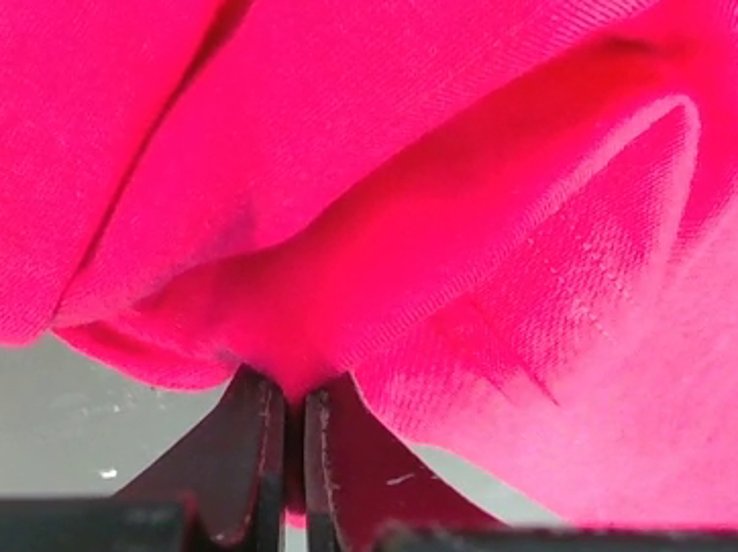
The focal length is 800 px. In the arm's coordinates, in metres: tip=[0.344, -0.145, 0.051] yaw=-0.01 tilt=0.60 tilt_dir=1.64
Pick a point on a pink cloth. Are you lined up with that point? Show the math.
Pink cloth: pixel (133, 90)
Going straight down, the gripper lands at: (306, 304)
Error right in the picture ≈ -0.021 m
Error up in the picture ≈ 0.052 m
Picture right, in the arm's axes = (cos(yaw), sin(yaw)) = (cos(-0.01), sin(-0.01)) = (1.000, -0.010)
Picture up, in the arm's axes = (-sin(yaw), cos(yaw)) = (0.010, 1.000)
Move = error right × picture right + error up × picture up = -0.021 × (1.000, -0.010) + 0.052 × (0.010, 1.000) = (-0.020, 0.052) m
Target = tip + move = (0.344, -0.145) + (-0.020, 0.052) = (0.324, -0.093) m
Length of the move = √((-0.020)² + 0.052²) = 0.056 m
Lined up (within 0.02 m)? 0.056 ≥ 0.02, so no
